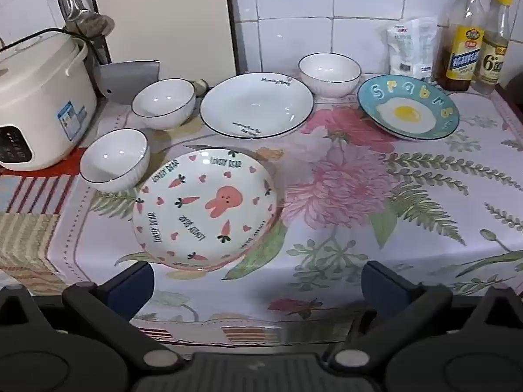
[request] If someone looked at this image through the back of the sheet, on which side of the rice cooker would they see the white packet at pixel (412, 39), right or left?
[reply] Left
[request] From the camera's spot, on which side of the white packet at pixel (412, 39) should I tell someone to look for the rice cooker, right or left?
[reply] Left
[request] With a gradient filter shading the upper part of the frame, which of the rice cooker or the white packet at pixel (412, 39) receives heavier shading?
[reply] The white packet
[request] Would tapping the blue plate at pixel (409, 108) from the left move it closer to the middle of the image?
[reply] No
